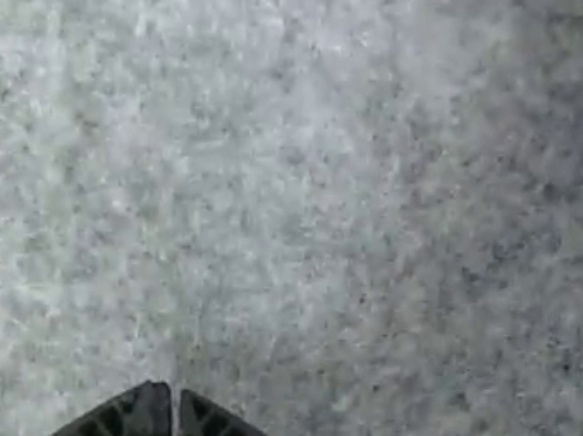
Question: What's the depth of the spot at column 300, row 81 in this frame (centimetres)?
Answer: 14.6

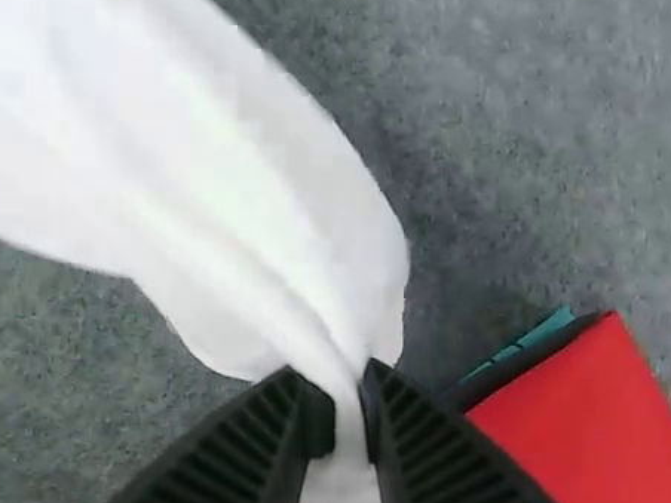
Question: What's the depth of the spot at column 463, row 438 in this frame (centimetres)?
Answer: 10.2

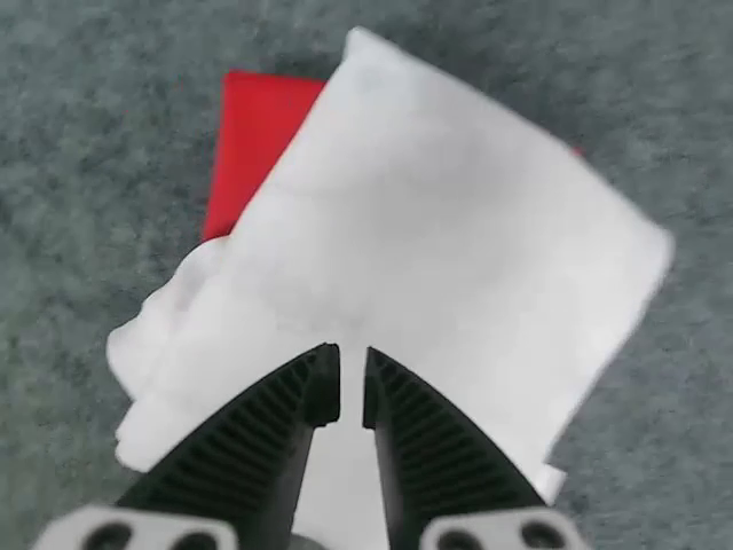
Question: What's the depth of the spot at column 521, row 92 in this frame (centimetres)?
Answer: 29.2

